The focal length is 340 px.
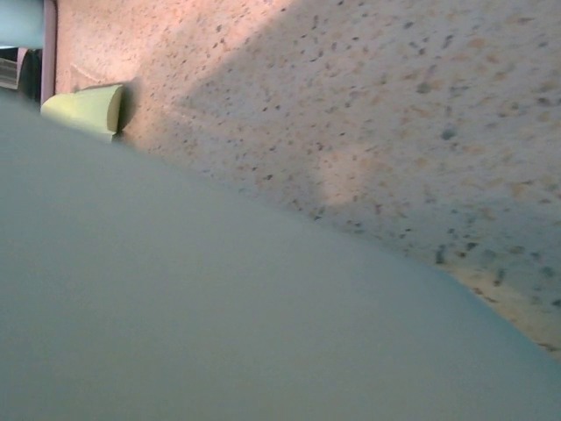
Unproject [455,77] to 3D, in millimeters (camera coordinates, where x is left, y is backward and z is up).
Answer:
(-51, -101, 40)

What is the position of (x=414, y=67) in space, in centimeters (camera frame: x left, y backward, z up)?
(-4.3, -11.0, 4.7)

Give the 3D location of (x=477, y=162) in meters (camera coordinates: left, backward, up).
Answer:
(-0.055, -0.096, 0.014)

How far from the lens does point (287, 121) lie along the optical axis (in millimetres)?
149

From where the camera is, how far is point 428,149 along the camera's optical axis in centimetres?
10.6

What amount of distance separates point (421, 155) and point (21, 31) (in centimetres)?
55.8

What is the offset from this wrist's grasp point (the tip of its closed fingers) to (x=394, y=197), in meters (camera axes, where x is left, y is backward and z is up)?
(-0.036, -0.020, 0.040)

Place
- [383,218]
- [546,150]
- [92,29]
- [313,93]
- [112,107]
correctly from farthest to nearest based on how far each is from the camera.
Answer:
[92,29]
[112,107]
[313,93]
[383,218]
[546,150]

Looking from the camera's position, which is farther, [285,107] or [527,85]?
[285,107]

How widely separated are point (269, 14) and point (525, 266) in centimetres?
14.6

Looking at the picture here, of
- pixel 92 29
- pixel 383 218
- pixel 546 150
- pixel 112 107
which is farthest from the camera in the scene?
pixel 92 29

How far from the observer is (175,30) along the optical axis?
0.737 ft

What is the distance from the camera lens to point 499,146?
0.092 metres

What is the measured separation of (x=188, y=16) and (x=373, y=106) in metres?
0.157

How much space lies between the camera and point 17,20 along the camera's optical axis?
43.7 centimetres

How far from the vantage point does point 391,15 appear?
0.116m

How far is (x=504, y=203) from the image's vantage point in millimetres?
91

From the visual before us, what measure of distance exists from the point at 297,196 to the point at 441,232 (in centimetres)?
6.0

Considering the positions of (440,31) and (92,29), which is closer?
(440,31)

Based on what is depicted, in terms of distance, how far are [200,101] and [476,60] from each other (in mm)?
148

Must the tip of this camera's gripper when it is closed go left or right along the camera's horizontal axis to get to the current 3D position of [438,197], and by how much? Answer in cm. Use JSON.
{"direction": "right", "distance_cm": 4.6}

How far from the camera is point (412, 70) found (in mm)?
110

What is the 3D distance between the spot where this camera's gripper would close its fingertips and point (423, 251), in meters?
0.050

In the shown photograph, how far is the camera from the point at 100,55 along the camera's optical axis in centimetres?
33.3

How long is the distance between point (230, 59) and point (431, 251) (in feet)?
0.463

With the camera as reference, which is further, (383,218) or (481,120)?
(383,218)
